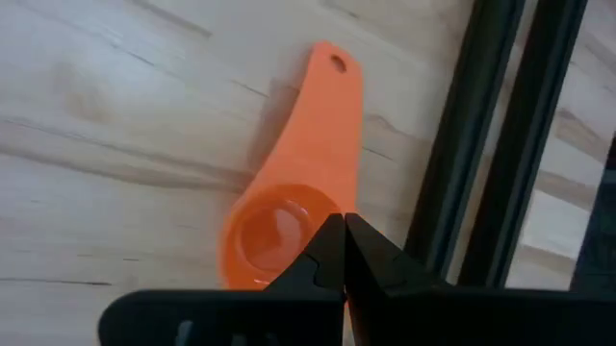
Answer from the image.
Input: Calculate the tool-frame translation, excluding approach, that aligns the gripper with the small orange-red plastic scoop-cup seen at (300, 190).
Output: 1.6 centimeters left, 0.1 centimeters up
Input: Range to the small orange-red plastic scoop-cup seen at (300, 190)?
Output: 13.8 centimeters
